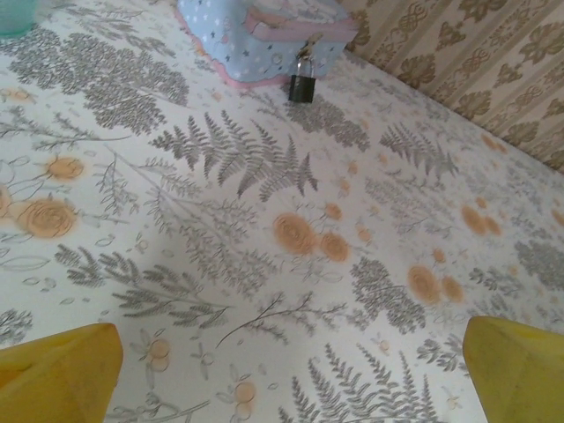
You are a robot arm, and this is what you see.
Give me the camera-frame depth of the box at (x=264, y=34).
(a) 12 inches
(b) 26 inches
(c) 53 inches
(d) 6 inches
(a)
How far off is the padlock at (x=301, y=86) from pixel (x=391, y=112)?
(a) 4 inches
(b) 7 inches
(b)
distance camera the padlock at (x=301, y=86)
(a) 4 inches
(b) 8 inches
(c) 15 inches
(c)
